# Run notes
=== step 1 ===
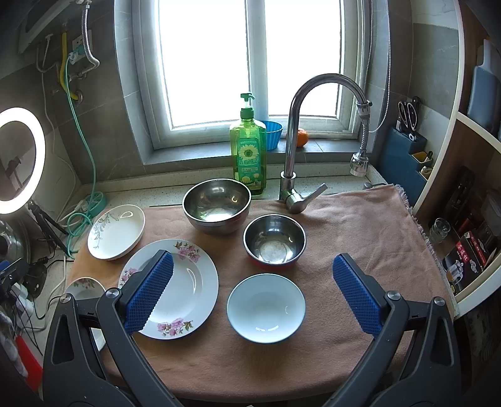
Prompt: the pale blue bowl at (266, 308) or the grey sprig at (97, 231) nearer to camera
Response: The pale blue bowl.

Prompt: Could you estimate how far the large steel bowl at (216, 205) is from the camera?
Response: About 16.9 inches.

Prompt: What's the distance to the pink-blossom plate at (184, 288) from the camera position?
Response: About 12.2 inches.

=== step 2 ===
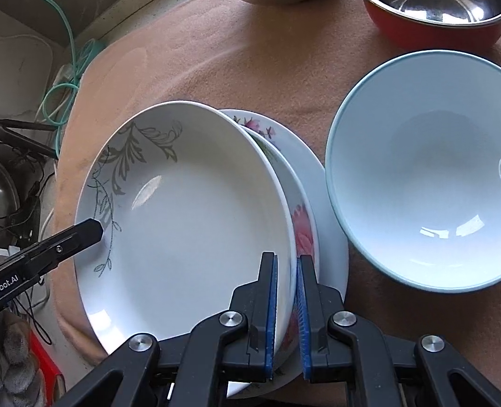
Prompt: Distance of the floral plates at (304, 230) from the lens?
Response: About 5.8 inches.

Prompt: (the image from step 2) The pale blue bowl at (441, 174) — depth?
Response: About 4.8 inches.

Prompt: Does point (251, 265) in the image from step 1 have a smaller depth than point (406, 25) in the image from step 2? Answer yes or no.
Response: No.

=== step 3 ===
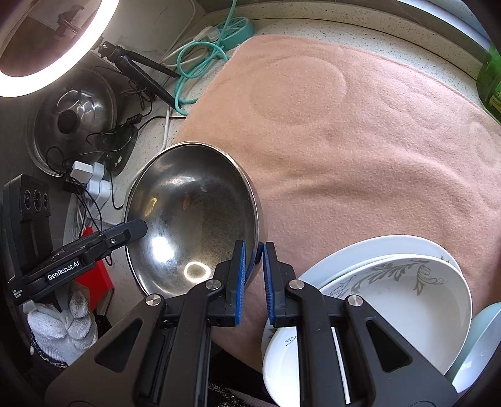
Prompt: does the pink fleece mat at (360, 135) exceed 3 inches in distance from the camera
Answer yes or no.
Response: Yes.

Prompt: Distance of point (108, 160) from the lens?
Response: About 14.9 inches.

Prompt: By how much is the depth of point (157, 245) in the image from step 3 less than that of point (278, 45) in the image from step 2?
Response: 1.8 inches.

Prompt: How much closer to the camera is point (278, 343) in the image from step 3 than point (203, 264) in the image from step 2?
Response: 2.2 inches.

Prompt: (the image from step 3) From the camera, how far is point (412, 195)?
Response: About 5.2 inches.

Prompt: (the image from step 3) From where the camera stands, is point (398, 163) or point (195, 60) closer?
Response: Point (398, 163).

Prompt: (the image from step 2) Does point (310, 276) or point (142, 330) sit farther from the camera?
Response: Point (142, 330).

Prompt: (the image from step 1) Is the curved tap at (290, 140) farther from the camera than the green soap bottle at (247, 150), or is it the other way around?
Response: The green soap bottle.

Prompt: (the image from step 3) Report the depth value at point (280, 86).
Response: About 8.2 inches.

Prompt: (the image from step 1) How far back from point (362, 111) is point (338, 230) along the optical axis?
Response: About 3.2 inches.

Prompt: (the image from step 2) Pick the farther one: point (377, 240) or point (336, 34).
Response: Point (336, 34).

